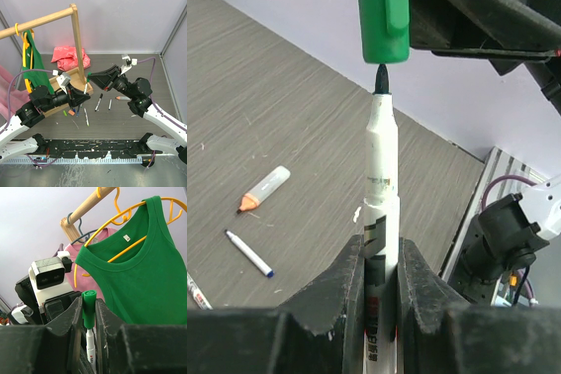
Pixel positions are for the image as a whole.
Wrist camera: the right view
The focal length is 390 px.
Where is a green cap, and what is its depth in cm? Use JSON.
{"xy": [384, 11], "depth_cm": 8.3}
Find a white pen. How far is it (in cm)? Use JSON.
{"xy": [382, 159], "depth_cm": 10.0}
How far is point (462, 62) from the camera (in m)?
0.73
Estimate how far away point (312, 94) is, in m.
0.72
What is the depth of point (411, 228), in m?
0.62
